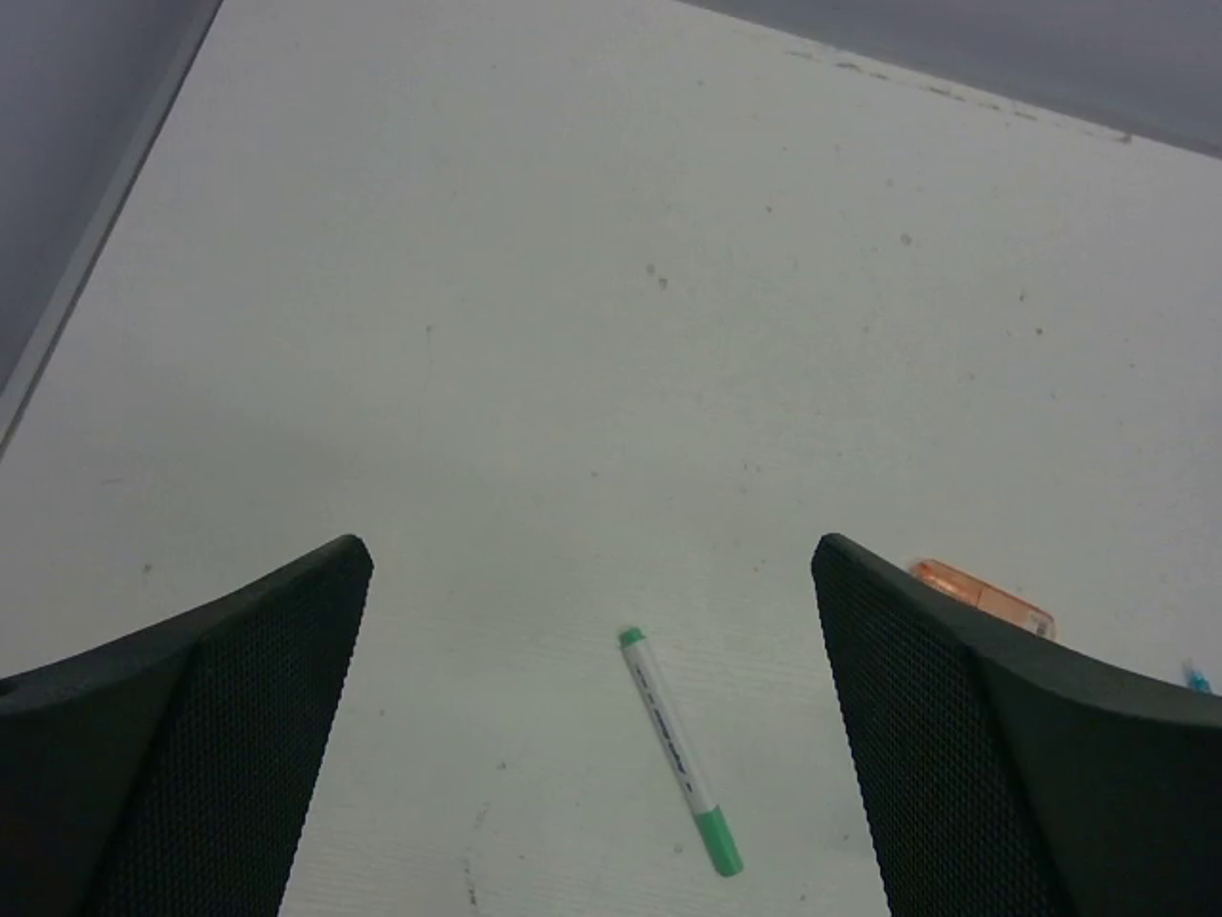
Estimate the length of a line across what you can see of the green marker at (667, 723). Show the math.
Real span ≈ 12.4 cm
Edges: (627, 629), (733, 874)
Span in pixels = √((733 - 627)² + (874 - 629)²) = 267 px
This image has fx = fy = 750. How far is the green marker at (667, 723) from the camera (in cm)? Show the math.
Distance from the camera = focal length × real span / span in pixels = 750 × 12.4 / 267 = 34.8 cm
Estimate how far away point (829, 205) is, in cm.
50.0
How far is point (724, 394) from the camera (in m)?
0.437
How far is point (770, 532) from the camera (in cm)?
41.4
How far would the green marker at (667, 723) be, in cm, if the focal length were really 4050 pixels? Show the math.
Distance from the camera = focal length × real span / span in pixels = 4050 × 12.4 / 267 = 188.1 cm
